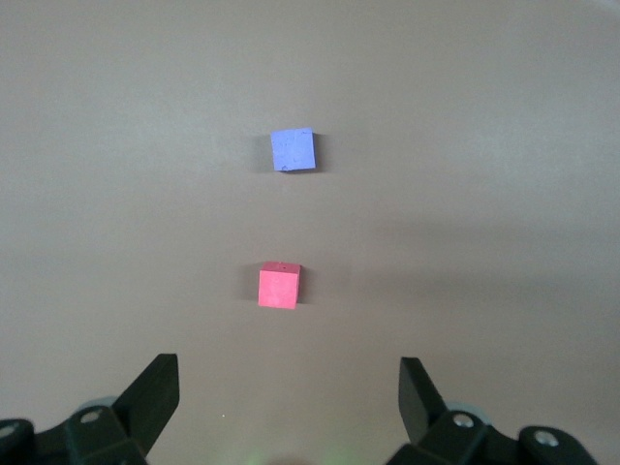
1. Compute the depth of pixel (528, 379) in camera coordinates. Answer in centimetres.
about 66.9 cm
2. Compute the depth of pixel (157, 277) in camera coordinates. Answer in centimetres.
about 65.6 cm
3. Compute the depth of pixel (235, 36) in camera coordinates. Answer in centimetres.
about 58.7 cm
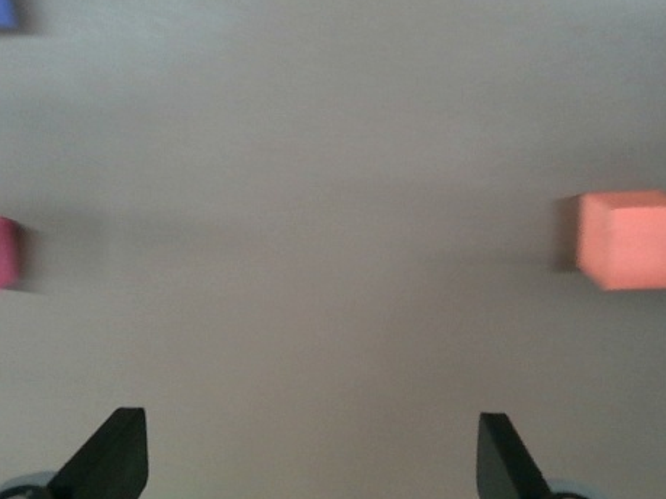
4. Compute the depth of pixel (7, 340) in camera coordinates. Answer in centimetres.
about 54.3 cm
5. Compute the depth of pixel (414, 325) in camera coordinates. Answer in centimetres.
about 50.3 cm
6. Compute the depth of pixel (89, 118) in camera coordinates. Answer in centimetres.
about 47.0 cm
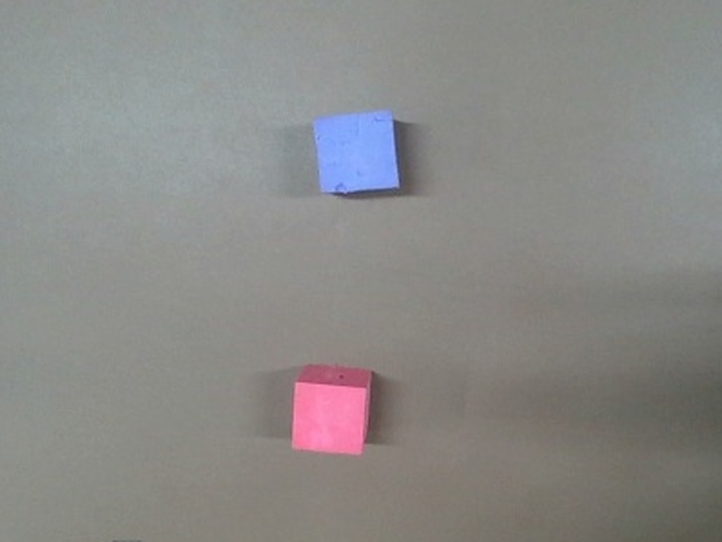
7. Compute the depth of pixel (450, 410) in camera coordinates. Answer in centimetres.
about 63.2 cm
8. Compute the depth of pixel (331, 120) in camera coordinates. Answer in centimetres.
about 55.2 cm
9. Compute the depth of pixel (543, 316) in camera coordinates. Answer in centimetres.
about 61.6 cm
